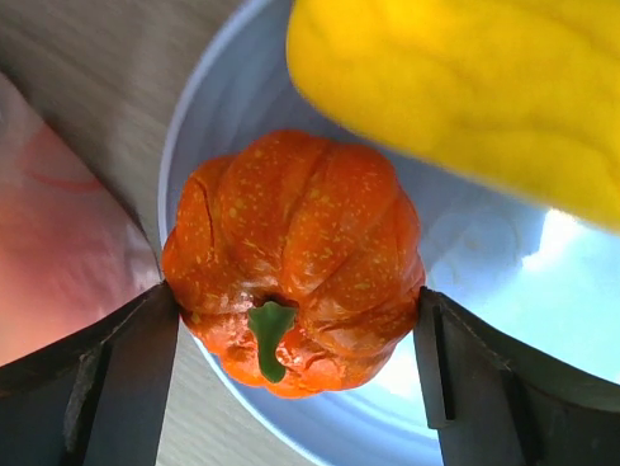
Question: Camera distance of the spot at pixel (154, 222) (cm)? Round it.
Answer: 21 cm

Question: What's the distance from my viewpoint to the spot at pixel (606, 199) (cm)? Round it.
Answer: 10 cm

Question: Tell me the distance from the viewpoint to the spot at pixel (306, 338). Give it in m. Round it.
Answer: 0.13 m

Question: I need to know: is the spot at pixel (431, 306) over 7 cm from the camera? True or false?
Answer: true

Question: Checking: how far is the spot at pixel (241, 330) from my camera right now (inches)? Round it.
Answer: 5 in

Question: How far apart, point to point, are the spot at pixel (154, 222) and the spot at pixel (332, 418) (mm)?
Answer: 110 mm

